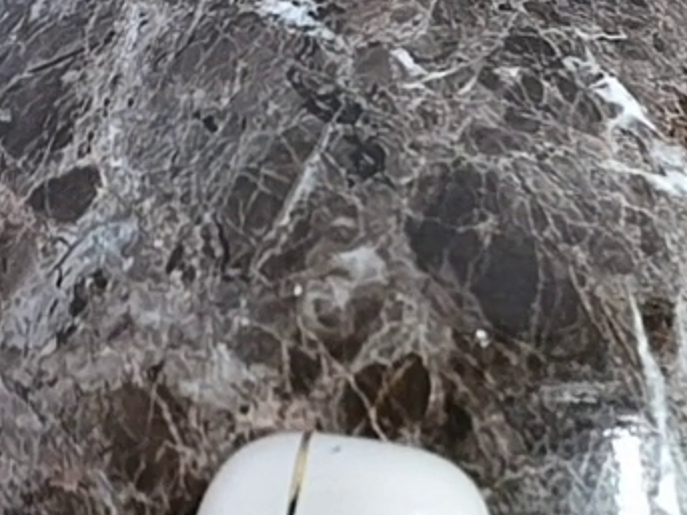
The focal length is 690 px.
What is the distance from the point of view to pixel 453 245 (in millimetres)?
138

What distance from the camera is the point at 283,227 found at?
0.141 meters

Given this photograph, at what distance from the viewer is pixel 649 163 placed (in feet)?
0.494

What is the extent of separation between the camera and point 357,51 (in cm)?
17.1

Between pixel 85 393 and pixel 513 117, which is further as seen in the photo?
pixel 513 117

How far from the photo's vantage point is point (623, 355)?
124 mm

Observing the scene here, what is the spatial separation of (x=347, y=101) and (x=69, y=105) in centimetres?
7.0

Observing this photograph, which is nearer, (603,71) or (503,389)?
(503,389)

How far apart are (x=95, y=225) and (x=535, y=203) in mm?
95

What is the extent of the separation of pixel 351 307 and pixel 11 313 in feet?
0.230

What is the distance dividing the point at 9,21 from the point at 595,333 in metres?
0.182

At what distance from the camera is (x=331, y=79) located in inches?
6.48

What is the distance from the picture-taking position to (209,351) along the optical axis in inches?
4.94

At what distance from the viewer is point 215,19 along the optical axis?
0.179m

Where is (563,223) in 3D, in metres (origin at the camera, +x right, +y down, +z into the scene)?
(0.047, -0.008, 0.141)

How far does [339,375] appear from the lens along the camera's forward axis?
12.3cm

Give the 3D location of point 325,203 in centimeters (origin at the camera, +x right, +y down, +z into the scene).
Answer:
(-0.4, -1.1, 14.4)

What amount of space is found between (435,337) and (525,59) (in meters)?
0.085

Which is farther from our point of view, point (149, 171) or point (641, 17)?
point (641, 17)

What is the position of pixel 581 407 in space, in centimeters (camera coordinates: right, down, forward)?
(4.4, 2.7, 11.9)

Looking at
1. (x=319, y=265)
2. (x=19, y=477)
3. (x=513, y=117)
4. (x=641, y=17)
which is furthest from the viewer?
(x=641, y=17)

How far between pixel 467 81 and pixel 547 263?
0.178 ft

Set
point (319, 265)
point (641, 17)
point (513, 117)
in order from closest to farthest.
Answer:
point (319, 265)
point (513, 117)
point (641, 17)
